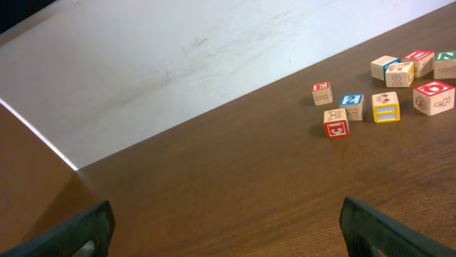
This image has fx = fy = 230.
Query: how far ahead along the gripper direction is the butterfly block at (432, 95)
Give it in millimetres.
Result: around 209mm
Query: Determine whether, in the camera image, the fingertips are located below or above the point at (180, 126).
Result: below
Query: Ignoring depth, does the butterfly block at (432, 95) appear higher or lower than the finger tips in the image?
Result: higher
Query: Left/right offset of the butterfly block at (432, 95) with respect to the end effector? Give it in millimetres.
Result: 259mm right
